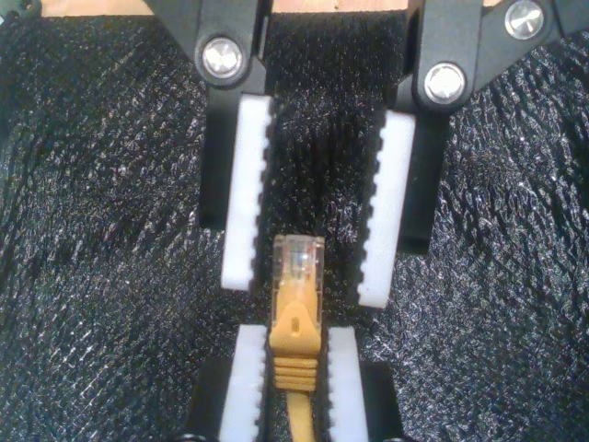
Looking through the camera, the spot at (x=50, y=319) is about 16.5 in away.
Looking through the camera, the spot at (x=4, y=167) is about 17.0 in away.
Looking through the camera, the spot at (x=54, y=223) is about 16.7 in away.
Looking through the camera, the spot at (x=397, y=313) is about 16.1 in away.
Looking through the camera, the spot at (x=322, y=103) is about 16.7 in away.
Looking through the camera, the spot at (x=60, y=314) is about 16.5 in away.
